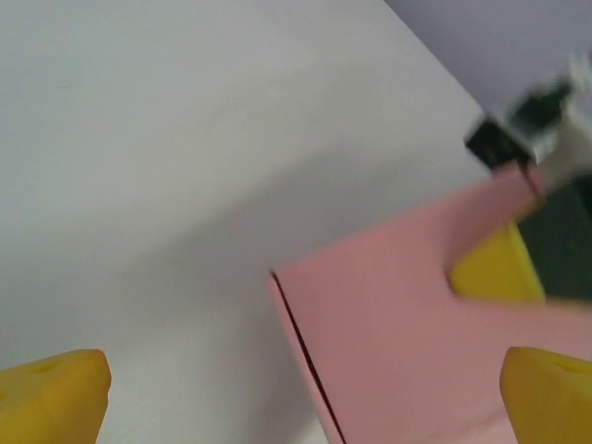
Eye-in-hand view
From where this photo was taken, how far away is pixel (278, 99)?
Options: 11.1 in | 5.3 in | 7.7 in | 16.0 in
16.0 in
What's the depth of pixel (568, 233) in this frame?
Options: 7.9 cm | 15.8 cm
15.8 cm
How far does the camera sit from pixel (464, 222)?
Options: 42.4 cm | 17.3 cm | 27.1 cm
17.3 cm
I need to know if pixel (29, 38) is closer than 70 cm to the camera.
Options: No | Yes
Yes
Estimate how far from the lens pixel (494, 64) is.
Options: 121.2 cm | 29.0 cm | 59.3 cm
59.3 cm
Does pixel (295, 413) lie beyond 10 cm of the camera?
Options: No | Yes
Yes
